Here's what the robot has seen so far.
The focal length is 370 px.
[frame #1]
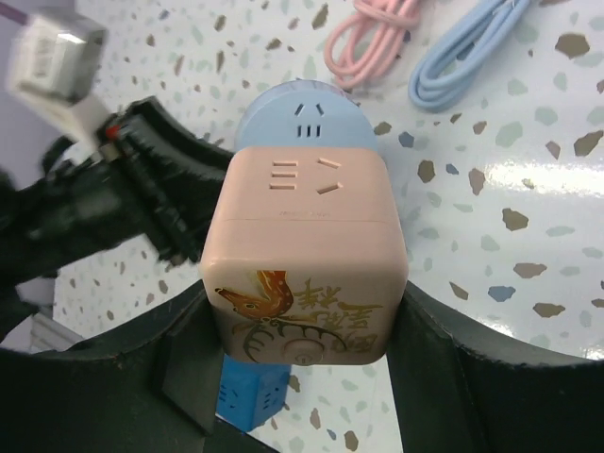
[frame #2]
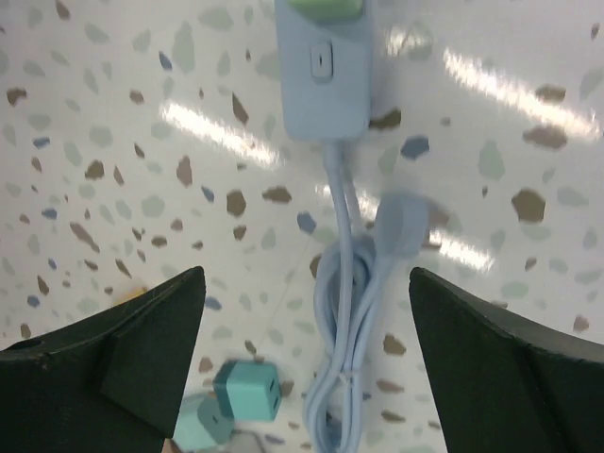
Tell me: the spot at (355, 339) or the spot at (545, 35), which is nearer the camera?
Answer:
the spot at (545, 35)
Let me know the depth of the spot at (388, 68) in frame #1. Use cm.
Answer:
roughly 31 cm
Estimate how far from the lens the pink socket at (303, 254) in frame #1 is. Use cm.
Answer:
roughly 10 cm
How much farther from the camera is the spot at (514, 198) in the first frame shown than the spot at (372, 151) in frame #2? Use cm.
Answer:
6 cm
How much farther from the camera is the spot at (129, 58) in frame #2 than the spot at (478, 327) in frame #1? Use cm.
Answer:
14 cm
